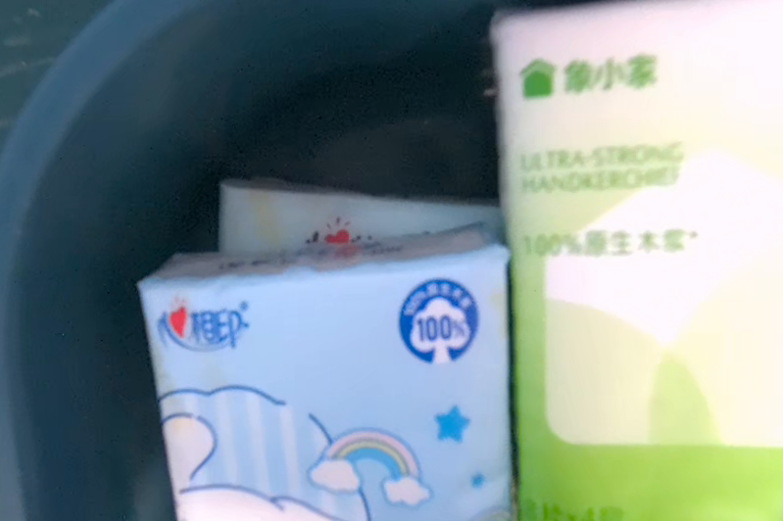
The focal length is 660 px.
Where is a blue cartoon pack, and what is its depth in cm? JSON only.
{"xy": [328, 355], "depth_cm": 9.7}
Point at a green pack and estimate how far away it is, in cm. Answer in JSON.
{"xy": [713, 118], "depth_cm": 8.3}
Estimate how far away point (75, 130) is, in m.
0.083
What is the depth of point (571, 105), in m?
0.086
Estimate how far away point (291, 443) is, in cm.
9.9
